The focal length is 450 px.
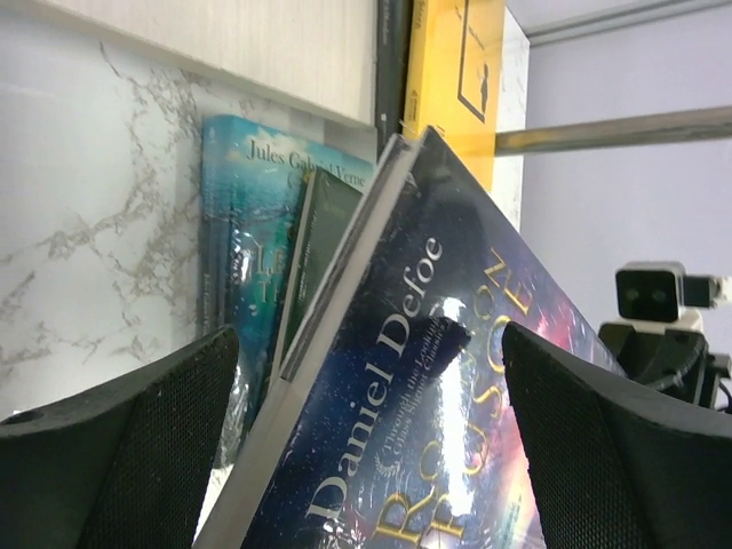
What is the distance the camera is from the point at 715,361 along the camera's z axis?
28.2 centimetres

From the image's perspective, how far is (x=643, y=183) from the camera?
750mm

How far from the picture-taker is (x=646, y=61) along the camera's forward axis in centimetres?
74.3

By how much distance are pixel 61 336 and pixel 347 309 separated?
0.183 metres

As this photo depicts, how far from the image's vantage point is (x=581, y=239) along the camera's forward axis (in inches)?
31.72

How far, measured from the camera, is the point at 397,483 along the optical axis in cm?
12.7

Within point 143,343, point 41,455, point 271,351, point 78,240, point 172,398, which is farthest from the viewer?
point 271,351

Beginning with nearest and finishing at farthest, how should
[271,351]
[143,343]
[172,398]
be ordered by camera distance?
[172,398], [143,343], [271,351]

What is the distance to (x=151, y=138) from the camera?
0.252 meters

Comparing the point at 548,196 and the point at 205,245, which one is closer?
the point at 205,245

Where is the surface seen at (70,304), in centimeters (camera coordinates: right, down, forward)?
(-15.2, 1.4, 22.3)

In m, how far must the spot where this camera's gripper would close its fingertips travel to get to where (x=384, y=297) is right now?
0.029

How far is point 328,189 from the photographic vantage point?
31.7 cm

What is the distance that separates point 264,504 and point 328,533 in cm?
2.2

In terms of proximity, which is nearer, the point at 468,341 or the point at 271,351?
the point at 468,341

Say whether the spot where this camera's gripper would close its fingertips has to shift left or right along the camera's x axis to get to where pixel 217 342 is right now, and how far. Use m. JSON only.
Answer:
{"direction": "left", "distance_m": 0.042}

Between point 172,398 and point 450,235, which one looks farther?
point 450,235

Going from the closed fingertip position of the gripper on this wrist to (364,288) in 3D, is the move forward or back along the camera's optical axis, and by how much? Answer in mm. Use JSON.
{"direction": "back", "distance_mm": 30}

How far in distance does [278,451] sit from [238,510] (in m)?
0.016

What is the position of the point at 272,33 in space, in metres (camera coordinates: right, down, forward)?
(-0.053, -0.129, 0.237)

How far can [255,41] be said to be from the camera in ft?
0.747

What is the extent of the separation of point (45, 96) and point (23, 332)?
0.111 m

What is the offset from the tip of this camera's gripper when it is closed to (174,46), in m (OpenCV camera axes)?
(-0.084, -0.119, 0.043)

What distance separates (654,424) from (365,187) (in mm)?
327

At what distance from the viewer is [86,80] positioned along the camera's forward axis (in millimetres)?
222

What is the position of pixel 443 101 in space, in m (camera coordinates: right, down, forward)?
(0.052, -0.129, 0.329)

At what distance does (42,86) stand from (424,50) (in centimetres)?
22.2
